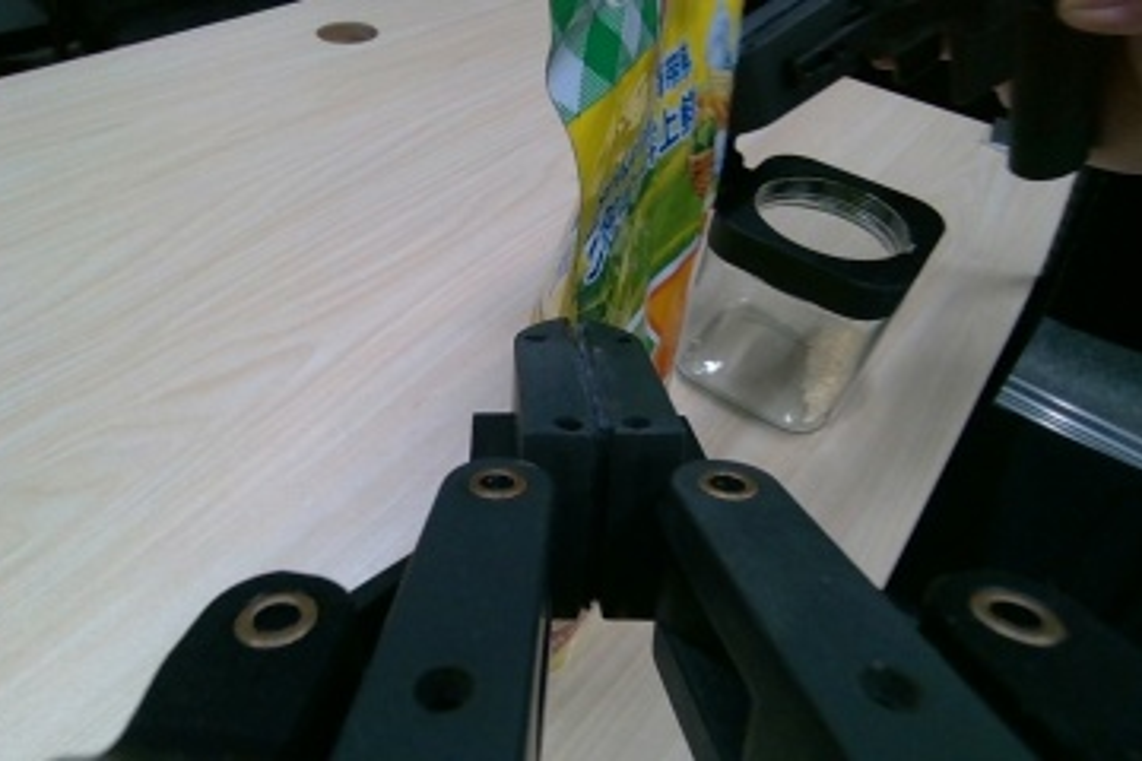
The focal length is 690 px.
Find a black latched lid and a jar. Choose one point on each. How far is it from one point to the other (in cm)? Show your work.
Black latched lid: pixel (851, 286), depth ≈ 22.8 cm
Jar: pixel (794, 305), depth ≈ 25.1 cm
Difference in the image plane ≈ 1.1 cm
Depth difference = 25.1 − 22.8 = 2.3 cm
Total distance = √(difference in the image plane² + depth difference²) = √(1.1² + 2.3²) = 2.5 cm
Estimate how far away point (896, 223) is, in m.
0.26
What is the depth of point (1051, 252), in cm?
41.1
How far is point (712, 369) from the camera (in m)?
0.29
